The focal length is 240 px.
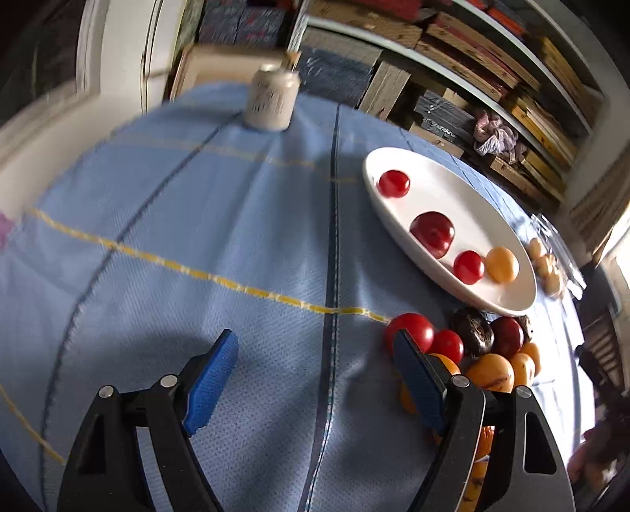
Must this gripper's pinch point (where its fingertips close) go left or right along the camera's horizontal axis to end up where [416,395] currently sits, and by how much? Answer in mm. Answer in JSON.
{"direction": "right", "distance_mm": 41}

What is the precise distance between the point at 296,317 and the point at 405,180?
192 millimetres

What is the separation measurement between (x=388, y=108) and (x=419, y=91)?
0.676 feet

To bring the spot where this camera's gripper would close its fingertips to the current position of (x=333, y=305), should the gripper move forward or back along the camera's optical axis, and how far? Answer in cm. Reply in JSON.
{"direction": "forward", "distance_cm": 2.6}

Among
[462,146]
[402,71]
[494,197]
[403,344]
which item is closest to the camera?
[403,344]

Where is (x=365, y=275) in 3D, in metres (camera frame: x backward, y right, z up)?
(-0.178, 0.036, -0.005)

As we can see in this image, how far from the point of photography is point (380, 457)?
0.334ft

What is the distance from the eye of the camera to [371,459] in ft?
0.328

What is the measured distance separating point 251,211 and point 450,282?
0.528 ft

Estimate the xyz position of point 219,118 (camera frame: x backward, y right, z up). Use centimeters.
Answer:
(-28.2, -14.0, 21.7)

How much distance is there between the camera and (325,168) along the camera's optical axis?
260 mm

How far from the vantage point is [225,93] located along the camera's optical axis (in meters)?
0.363

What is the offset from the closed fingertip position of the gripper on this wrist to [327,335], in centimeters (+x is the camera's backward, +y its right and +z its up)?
(-1.2, 0.7, -0.6)

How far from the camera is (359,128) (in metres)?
0.405

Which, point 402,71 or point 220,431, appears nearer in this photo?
point 220,431

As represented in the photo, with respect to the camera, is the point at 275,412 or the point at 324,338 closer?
the point at 275,412

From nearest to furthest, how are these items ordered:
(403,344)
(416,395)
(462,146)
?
(416,395)
(403,344)
(462,146)

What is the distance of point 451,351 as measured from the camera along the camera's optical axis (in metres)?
0.132

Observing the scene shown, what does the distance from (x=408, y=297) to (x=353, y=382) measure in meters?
0.083

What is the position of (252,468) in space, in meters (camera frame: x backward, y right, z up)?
(-0.084, -0.031, -0.097)

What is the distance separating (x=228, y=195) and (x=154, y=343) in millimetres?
135

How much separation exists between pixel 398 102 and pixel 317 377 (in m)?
1.481

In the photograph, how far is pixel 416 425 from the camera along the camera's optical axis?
118 millimetres

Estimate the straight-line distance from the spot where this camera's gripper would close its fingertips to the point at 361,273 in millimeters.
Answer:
66

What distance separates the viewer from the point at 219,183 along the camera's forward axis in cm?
19.8

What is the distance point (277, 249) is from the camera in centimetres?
17.1

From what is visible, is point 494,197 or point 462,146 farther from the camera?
point 462,146
